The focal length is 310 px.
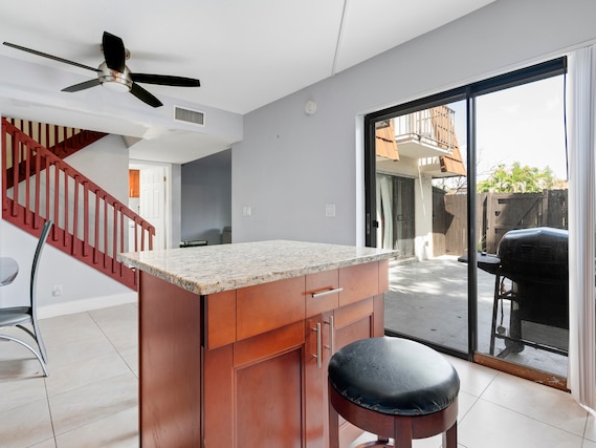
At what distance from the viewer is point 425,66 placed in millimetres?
2421

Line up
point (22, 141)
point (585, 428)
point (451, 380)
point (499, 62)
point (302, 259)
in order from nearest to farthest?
point (451, 380) → point (302, 259) → point (585, 428) → point (499, 62) → point (22, 141)

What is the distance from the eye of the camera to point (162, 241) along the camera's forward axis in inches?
240

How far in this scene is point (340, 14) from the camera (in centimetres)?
219

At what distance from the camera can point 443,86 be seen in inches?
91.6

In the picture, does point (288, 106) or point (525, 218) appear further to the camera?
point (288, 106)

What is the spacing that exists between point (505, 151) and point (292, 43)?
1868mm

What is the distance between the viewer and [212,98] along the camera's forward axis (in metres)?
3.75

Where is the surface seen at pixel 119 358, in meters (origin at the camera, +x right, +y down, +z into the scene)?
(-1.41, 1.07, 2.51)

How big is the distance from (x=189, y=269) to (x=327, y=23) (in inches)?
84.3

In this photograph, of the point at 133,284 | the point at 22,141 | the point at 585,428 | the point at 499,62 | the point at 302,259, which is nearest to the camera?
the point at 302,259

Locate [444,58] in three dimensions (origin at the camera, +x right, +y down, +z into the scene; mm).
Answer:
(1116, -1257, 2312)

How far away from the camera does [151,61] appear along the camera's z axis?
2882mm

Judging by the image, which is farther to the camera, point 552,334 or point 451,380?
point 552,334

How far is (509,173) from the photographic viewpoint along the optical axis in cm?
213

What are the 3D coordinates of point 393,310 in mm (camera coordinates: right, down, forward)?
(920, 826, 2944)

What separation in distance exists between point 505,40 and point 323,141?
5.59 feet

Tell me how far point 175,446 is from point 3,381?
6.34 feet

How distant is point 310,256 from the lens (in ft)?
4.50

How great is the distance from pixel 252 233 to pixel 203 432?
134 inches

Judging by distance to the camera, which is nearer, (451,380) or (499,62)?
(451,380)

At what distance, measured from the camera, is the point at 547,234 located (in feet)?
6.55

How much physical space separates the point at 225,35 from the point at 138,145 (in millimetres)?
2822
